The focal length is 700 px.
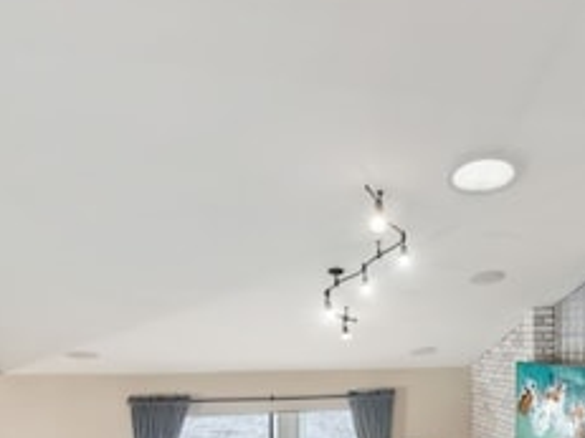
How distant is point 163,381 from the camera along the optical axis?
7.07m

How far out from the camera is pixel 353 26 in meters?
2.36

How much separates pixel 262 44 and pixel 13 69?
0.77 m

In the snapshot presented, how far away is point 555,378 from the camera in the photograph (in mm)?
4475

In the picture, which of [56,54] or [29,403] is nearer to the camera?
[56,54]

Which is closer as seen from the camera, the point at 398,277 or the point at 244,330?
the point at 398,277

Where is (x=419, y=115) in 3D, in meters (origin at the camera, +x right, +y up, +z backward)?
(0.50, 0.39, -2.76)

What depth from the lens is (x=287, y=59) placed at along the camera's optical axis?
2510 mm

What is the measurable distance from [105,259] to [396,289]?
1.80 metres

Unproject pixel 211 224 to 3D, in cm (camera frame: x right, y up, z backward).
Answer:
(-34, -5, -355)

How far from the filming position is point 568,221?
374 cm

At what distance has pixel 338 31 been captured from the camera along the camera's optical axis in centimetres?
238

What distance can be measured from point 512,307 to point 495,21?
3.38 metres

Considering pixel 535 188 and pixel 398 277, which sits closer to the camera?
pixel 535 188

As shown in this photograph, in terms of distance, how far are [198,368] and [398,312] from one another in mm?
2205

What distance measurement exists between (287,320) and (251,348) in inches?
33.4

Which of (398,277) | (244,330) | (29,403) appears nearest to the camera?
(398,277)

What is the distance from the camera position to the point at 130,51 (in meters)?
2.51

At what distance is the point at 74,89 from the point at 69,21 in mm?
327

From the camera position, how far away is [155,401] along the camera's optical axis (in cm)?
696

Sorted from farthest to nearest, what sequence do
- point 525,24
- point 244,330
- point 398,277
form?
point 244,330 → point 398,277 → point 525,24

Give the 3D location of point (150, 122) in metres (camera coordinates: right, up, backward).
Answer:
(-0.47, 0.32, -2.84)

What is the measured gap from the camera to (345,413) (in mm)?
7306
